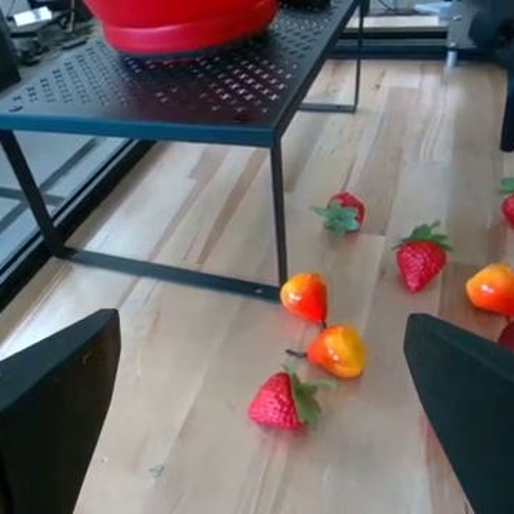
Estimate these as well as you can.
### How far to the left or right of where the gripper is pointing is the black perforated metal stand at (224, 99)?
1.1cm left

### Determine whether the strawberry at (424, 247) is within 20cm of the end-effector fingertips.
No

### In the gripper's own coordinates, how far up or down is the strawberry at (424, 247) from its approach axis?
4.6cm down

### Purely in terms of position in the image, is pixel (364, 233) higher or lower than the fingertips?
Higher

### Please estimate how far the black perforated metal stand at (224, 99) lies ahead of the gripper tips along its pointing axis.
Approximately 20.9cm

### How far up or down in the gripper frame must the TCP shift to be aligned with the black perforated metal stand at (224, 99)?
5.2cm up

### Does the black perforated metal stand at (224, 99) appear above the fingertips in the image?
Yes

